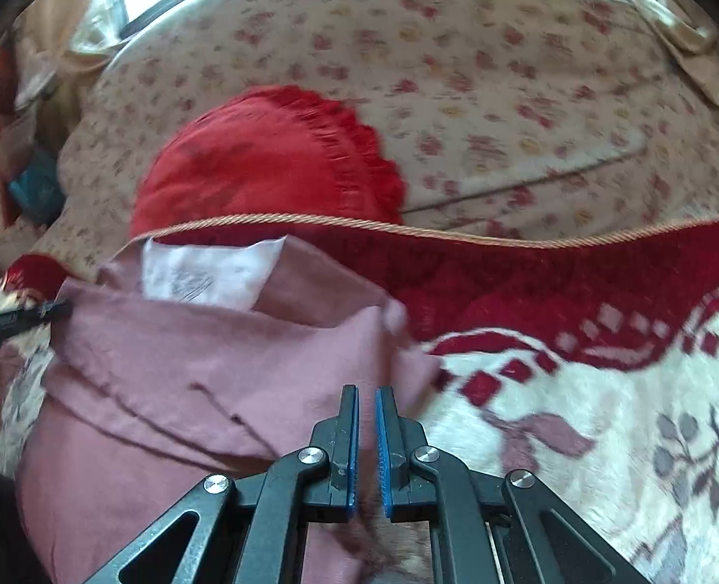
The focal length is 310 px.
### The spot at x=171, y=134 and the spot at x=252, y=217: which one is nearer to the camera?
spot at x=252, y=217

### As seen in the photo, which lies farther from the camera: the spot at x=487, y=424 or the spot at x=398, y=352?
spot at x=398, y=352

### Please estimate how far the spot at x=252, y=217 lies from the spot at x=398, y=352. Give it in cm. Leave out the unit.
17.8

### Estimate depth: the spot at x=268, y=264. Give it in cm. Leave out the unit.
23.2

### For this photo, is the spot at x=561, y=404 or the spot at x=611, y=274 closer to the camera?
spot at x=561, y=404

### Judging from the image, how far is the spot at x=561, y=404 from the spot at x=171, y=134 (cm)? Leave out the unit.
63.0

